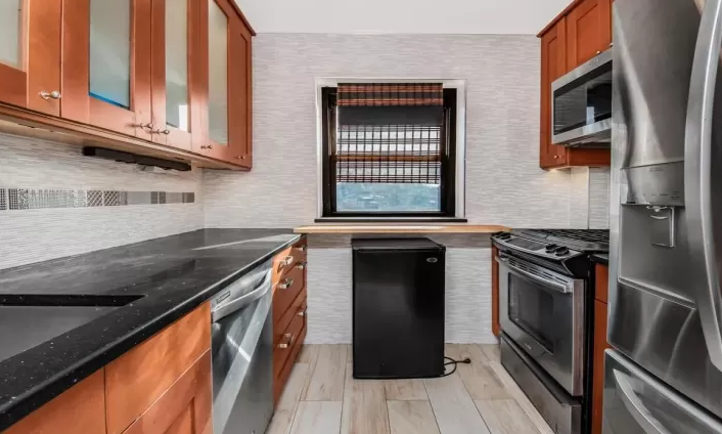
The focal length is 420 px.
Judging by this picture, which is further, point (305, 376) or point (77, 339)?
point (305, 376)

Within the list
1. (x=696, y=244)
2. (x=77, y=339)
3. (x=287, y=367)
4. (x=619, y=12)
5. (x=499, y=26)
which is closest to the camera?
(x=77, y=339)

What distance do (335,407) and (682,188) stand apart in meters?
1.83

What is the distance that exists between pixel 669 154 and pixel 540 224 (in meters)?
2.02

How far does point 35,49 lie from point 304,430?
5.95 feet

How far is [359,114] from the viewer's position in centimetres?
314

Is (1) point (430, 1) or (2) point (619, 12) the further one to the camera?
(1) point (430, 1)

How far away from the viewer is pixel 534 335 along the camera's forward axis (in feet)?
7.54

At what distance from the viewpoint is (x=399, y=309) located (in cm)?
255

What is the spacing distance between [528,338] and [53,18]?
2.45 meters

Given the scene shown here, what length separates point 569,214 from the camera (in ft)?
10.3

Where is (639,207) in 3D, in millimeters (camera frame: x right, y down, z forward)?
(899, -31, 1365)

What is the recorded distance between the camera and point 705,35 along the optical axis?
3.33ft

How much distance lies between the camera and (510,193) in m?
3.16

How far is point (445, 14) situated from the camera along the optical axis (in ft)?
9.21

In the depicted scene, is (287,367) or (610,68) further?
(287,367)

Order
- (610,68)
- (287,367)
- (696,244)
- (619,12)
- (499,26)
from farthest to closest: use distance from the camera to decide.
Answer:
(499,26) → (287,367) → (610,68) → (619,12) → (696,244)

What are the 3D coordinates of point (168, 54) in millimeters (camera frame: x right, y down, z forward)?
(-798, -670, 1734)

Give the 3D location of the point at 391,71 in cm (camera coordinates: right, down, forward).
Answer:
(22, -107, 311)

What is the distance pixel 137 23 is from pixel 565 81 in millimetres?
2007

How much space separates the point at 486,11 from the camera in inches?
108

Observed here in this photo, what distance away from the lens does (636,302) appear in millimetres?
1390

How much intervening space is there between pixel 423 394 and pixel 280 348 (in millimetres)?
870
